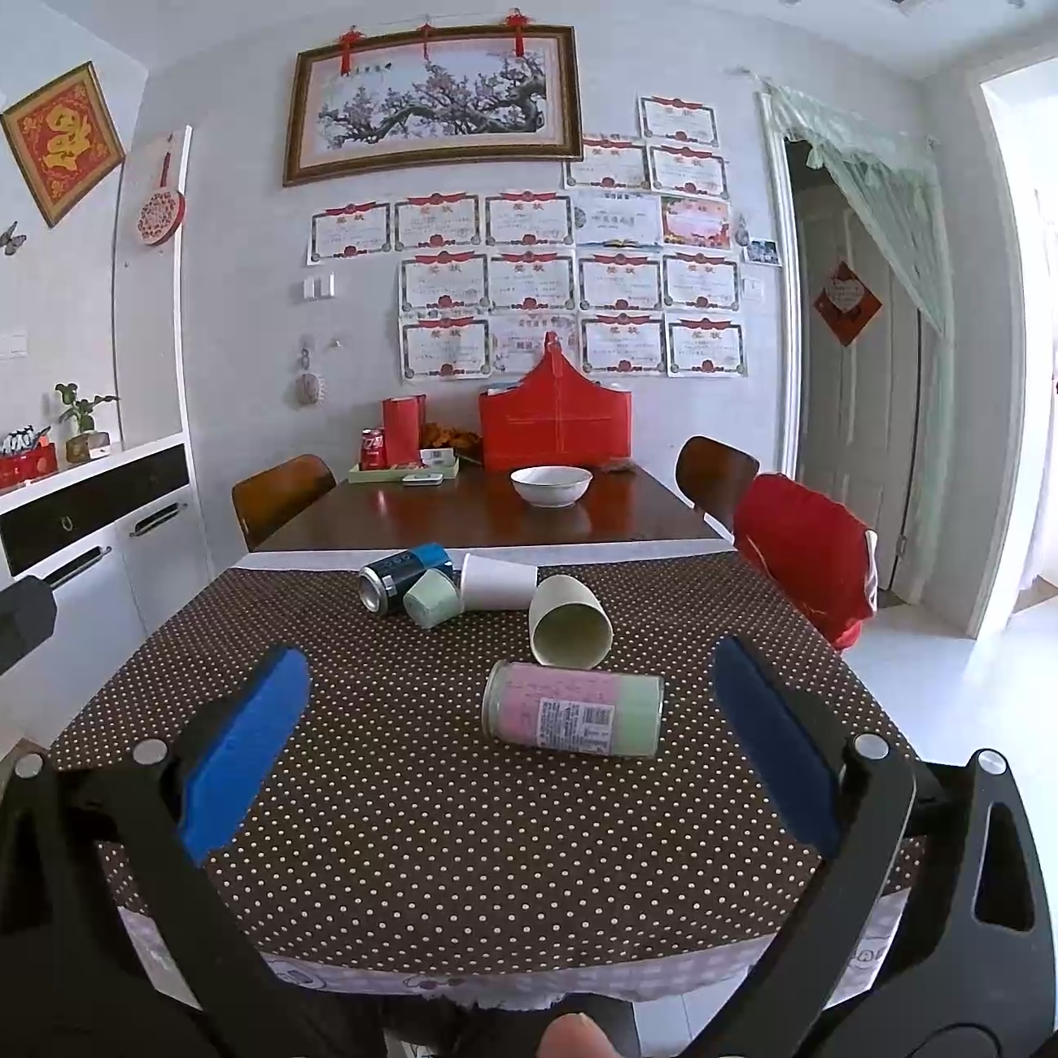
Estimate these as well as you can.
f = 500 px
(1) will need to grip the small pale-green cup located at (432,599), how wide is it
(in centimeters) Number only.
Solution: 7.0
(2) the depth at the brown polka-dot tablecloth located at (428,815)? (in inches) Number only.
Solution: 12.4
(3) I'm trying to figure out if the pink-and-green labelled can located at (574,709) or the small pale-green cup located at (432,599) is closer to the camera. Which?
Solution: pink-and-green labelled can
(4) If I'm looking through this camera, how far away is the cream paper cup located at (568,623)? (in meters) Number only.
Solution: 0.534
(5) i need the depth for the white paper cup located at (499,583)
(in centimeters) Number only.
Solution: 59.2
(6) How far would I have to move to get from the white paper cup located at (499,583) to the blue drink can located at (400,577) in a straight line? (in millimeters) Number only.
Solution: 124
